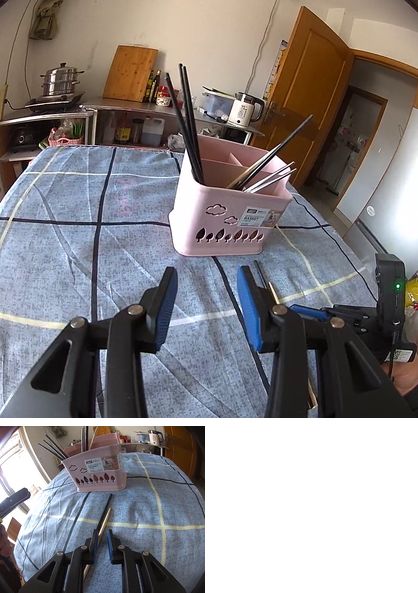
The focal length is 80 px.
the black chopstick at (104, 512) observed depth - 16 cm
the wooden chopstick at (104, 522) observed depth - 14 cm
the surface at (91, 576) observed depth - 9 cm
